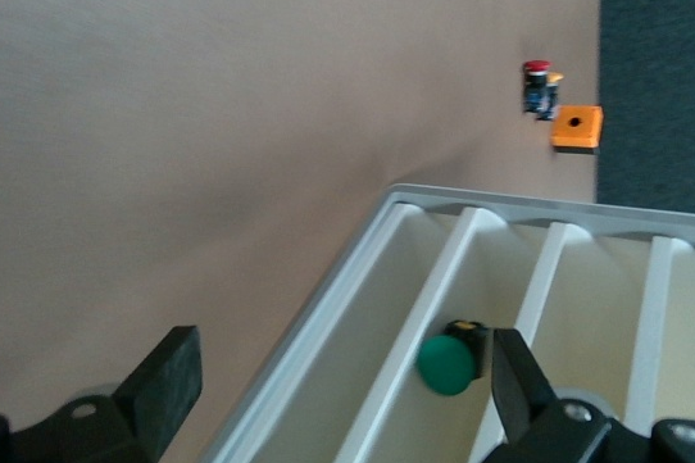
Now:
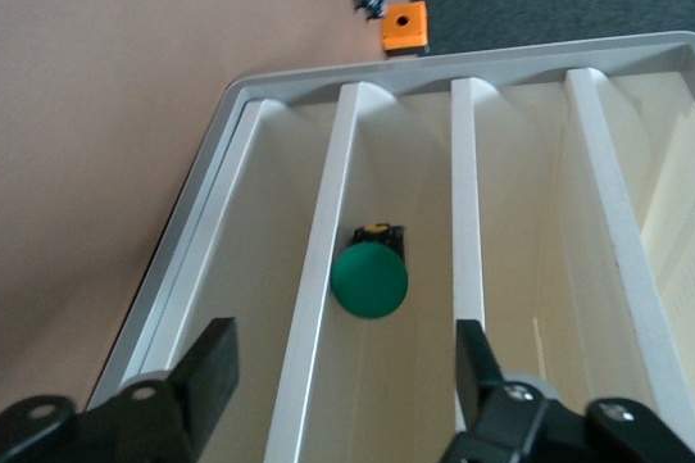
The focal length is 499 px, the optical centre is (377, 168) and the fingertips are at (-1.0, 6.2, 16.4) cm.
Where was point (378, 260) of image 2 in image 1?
[456, 352]
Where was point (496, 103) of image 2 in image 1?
[589, 247]
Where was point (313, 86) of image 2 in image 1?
[447, 202]
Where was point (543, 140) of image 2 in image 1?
[632, 284]
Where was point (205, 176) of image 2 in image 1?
[350, 255]
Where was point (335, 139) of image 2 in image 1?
[447, 249]
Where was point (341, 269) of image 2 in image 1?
[428, 351]
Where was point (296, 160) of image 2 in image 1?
[424, 253]
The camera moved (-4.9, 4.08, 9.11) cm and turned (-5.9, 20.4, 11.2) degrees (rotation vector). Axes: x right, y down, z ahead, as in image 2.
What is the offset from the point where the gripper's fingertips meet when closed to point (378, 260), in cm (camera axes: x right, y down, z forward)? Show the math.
Same point in image 1: (456, 352)
Lens distortion: small
Corrected for the turn = (456, 352) rotated by (5.9, -20.4, -11.2) degrees = (306, 294)
Parallax in x = 306 - 378 = -72 px
Pixels from centre = 306 - 377 = -71 px
Depth = (focal length × move right - pixels from centre × move ahead) / parallax = (499 × (-4.9) - (-71) × 9.11) / (-72) = (-2445.1 - (-646.81)) / (-72) = -1798.29 / (-72) = 25.0 cm
Right of the camera = (x - centre x) × depth / focal length = (378 - 377) × 25.0 / 499 = 0.1 cm
Down from the camera = (y - centre y) × depth / focal length = (260 - 168) × 25.0 / 499 = 4.6 cm
From the fingertips = (right, down, depth) - fingertips = (0.1, 4.6, 25.0) - (-1.0, 6.2, 16.4) = (1.1, -1.6, 8.6) cm
Would closing now pinch that exact spot? no
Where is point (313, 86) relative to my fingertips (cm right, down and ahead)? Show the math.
Same point in image 1: (447, 202)
Lens distortion: small
Corrected for the turn = (447, 202) rotated by (5.9, -20.4, -11.2) degrees = (268, 154)
Parallax in y = 154 - 86 = 68 px
Pixels from centre = 154 - 168 = -14 px
Depth = (focal length × move down - pixels from centre × move ahead) / parallax = (499 × 4.08 - (-14) × 9.11) / 68 = (2035.92 - (-127.54)) / 68 = 2163.46 / 68 = 31.8 cm
Right of the camera = (x - centre x) × depth / focal length = (313 - 377) × 31.8 / 499 = -4.1 cm
Down from the camera = (y - centre y) × depth / focal length = (86 - 168) × 31.8 / 499 = -5.2 cm
From the fingertips = (right, down, depth) - fingertips = (-4.1, -5.2, 31.8) - (-1.0, 6.2, 16.4) = (-3.1, -11.4, 15.4) cm
Would closing now pinch that exact spot? no
